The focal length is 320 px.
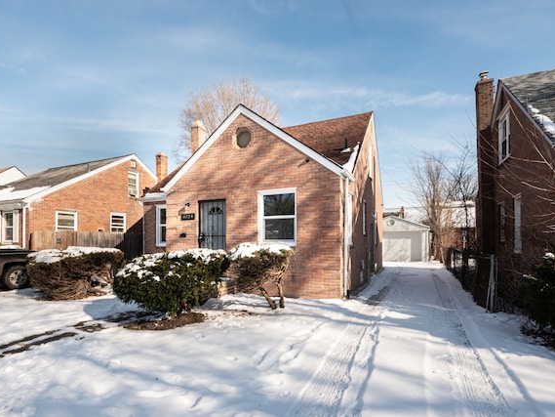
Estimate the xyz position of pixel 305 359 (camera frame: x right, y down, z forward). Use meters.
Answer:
(0.41, 2.18, 4.67)

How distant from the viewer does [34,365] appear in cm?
442

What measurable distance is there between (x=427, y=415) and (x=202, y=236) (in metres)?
8.98

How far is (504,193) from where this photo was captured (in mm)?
10793

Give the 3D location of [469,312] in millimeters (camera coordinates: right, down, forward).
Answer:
(4618, 2485, 7860)

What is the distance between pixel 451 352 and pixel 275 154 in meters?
6.77

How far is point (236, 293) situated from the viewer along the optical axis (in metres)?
9.90

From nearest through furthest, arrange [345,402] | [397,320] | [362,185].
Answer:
[345,402], [397,320], [362,185]

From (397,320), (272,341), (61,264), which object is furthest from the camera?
(61,264)

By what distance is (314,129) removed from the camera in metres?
13.6

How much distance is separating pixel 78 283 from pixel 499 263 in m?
13.1

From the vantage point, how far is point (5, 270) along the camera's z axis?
10298 mm

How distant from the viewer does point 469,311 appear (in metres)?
7.98

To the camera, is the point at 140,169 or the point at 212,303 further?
the point at 140,169

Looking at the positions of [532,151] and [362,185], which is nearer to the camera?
[532,151]

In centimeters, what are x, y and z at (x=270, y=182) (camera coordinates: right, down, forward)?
(-21, -81, 990)

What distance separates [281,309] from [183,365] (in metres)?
3.77

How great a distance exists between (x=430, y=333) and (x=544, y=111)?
255 inches

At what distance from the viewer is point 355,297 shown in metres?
9.57

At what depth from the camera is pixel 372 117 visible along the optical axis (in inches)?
534

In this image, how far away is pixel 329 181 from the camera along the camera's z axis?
910 cm

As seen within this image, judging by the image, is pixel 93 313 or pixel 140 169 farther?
pixel 140 169

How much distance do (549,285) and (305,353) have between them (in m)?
4.14
